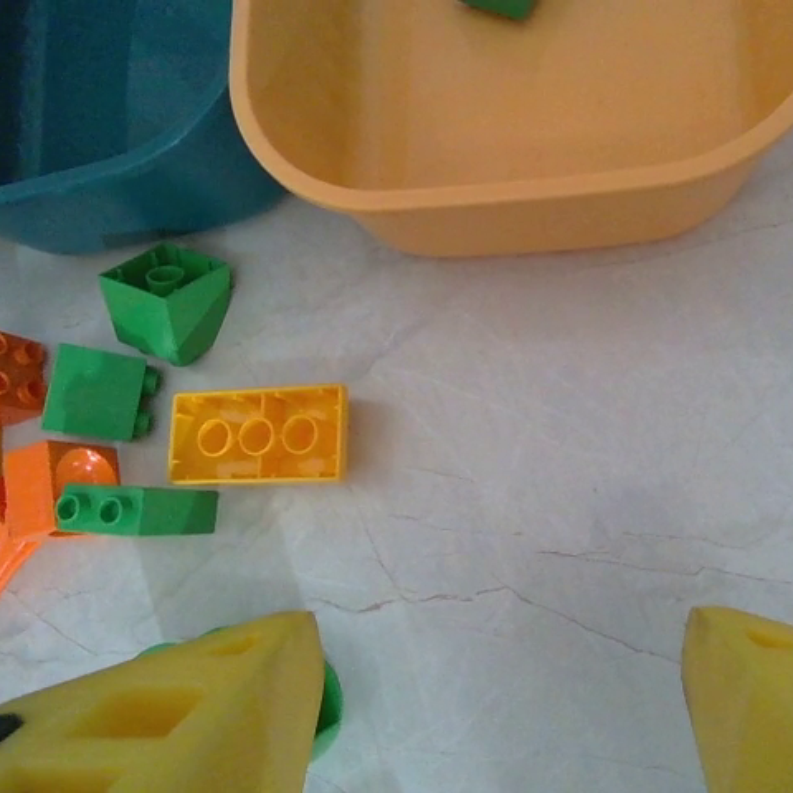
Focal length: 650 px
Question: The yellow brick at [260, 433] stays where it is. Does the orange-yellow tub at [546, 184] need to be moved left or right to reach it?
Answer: left

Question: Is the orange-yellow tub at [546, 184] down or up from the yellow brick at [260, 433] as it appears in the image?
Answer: up

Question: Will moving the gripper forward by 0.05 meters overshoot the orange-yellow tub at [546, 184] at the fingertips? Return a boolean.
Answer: false

